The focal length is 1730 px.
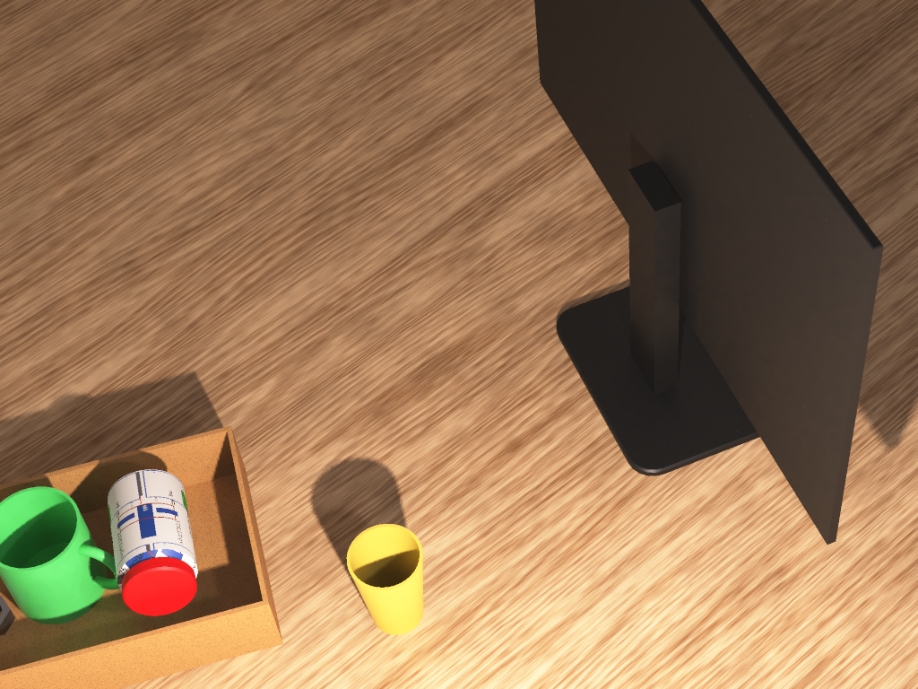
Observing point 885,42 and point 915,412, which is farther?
point 885,42

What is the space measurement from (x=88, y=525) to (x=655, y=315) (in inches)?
22.90

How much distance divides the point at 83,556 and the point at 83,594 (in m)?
0.045

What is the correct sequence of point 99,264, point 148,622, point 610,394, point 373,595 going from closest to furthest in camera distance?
1. point 373,595
2. point 148,622
3. point 610,394
4. point 99,264

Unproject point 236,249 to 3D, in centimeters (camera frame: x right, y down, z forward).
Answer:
(-24.2, -10.3, 188.0)

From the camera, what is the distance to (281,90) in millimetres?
2026

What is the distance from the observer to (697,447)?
5.448ft

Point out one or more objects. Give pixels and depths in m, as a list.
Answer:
- monitor (711, 251): 1.467 m
- mug (39, 540): 1.647 m

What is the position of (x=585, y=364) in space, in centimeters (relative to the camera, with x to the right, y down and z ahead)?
(12.7, 2.0, 173.2)

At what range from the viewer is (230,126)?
78.62 inches

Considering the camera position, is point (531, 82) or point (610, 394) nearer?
point (610, 394)

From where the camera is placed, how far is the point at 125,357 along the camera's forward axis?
70.96 inches

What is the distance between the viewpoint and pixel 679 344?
5.700 feet

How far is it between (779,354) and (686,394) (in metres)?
0.310

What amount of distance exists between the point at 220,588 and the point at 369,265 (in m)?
0.409

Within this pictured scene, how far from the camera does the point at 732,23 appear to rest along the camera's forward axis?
202.7 cm

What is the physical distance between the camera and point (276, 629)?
5.115 feet

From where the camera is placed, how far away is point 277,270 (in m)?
1.857
